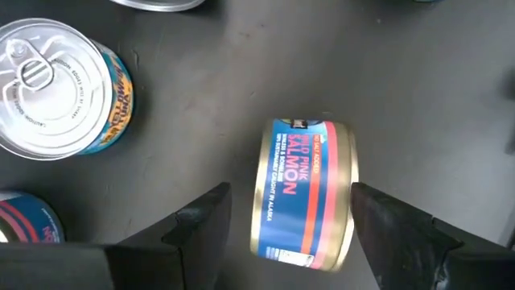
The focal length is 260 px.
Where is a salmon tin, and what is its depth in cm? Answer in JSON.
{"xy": [302, 224], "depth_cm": 11.6}
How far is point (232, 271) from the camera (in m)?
0.204
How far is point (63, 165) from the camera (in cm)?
19.4
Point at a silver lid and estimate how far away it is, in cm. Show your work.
Position in the image: (56, 88)
Edge pixels: (56, 22), (56, 159)
Size in pixels = 159 - 22 = 137 px
Actual size ~ 8.3 cm
Depth = focal length * actual size / size in pixels = 260 * 8.3 / 137 = 15.8 cm
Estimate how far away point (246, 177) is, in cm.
19.7
